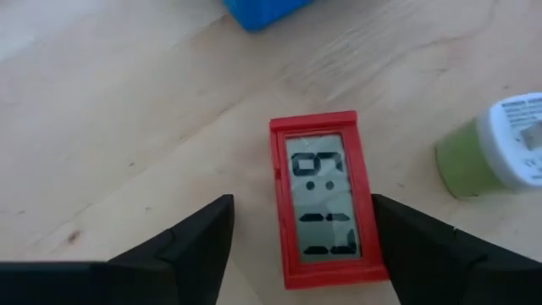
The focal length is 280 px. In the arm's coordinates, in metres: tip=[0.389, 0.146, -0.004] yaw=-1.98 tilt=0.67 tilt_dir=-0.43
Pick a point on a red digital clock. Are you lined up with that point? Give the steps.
Red digital clock: at (326, 199)
Where the gripper would land if it went straight down: (298, 203)
Error right in the image ≈ 0.007 m
Error up in the image ≈ -0.002 m
Image right, in the arm's axes = (cos(yaw), sin(yaw)) = (cos(-1.98), sin(-1.98)) = (-0.398, -0.917)
Image up, in the arm's axes = (-sin(yaw), cos(yaw)) = (0.917, -0.398)
Move = error right × image right + error up × image up = 0.007 × (-0.398, -0.917) + (-0.002) × (0.917, -0.398) = (-0.005, -0.006) m
Goal = tip + move = (0.389, 0.146) + (-0.005, -0.006) = (0.384, 0.140) m
Length of the move = √((-0.005)² + (-0.006)²) = 0.008 m
Lined up (within 0.02 m)? 0.008 < 0.02, so yes
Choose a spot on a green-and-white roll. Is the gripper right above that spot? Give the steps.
Green-and-white roll: at (495, 147)
Where the gripper would land if it went straight down: (298, 203)
Error right in the image ≈ 0.059 m
Error up in the image ≈ 0.012 m
Image right, in the arm's axes = (cos(yaw), sin(yaw)) = (cos(-1.98), sin(-1.98)) = (-0.398, -0.917)
Image up, in the arm's axes = (-sin(yaw), cos(yaw)) = (0.917, -0.398)
Move = error right × image right + error up × image up = 0.059 × (-0.398, -0.917) + 0.012 × (0.917, -0.398) = (-0.012, -0.059) m
Goal = tip + move = (0.389, 0.146) + (-0.012, -0.059) = (0.377, 0.087) m
Length of the move = √((-0.012)² + (-0.059)²) = 0.060 m
Lined up (within 0.02 m)? 0.060 ≥ 0.02, so no
